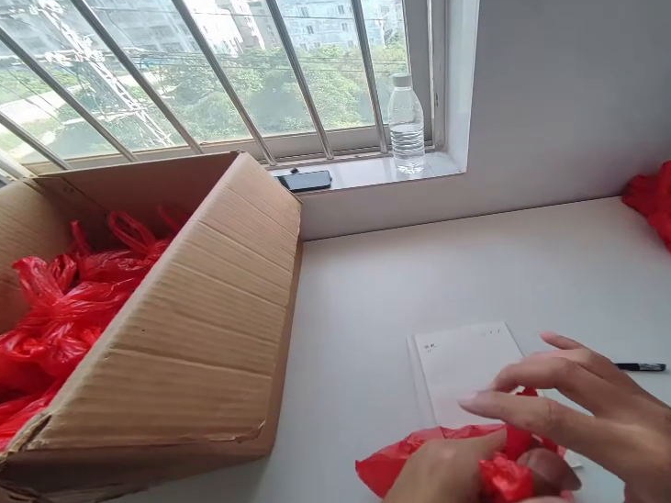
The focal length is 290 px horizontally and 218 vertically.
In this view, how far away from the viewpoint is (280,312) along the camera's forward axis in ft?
1.254

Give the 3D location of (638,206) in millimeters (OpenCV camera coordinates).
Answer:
(665, -128, 484)

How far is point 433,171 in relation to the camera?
0.575 meters

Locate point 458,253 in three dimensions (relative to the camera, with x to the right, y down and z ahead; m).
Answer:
(0.261, 0.007, 0.582)

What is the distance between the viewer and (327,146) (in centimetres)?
65.7

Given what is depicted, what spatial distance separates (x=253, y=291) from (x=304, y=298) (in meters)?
0.337

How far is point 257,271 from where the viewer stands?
1.245 ft

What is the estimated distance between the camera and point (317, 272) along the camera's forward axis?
670 mm

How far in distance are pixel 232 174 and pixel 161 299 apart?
0.246m

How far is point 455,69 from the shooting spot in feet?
1.499

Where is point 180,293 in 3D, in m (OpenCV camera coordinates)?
(-0.124, 0.044, 0.295)

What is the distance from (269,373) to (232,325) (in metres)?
0.077

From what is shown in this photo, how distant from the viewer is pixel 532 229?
21.36 inches

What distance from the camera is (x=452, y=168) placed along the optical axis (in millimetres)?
563

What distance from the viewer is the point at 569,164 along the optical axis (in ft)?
1.678
